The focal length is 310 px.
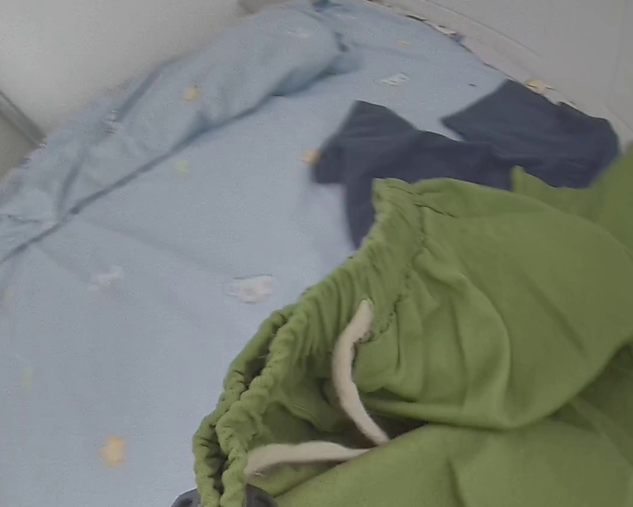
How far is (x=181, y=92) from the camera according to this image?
50.7cm

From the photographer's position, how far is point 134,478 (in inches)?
8.14

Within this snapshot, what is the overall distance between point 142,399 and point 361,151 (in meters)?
0.359

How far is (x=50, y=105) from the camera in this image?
110.3 cm

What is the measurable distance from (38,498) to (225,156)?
21.59 inches

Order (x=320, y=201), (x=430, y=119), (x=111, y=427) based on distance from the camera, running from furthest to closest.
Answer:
1. (x=430, y=119)
2. (x=320, y=201)
3. (x=111, y=427)

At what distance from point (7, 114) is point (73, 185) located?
1.231 metres

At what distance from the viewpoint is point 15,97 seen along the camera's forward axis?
0.982 meters

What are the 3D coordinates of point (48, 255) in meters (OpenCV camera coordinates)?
(-0.481, -0.024, 0.430)

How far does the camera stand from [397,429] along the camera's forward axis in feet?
0.550

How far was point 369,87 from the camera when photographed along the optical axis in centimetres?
50.0

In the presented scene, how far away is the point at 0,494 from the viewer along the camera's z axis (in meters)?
0.179

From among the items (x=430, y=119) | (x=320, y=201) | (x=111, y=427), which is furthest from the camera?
(x=430, y=119)

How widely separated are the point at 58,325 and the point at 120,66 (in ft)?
4.459

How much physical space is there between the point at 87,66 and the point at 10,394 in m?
1.454

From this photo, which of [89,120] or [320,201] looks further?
[89,120]

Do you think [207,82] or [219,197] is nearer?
[219,197]

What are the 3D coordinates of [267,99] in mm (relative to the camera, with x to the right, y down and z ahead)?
(-72, -271, 533)

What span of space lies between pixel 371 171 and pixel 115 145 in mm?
454

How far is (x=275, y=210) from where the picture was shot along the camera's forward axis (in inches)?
14.77

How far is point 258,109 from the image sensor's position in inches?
20.44

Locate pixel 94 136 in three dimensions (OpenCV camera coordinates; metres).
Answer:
(-0.416, -0.264, 0.511)
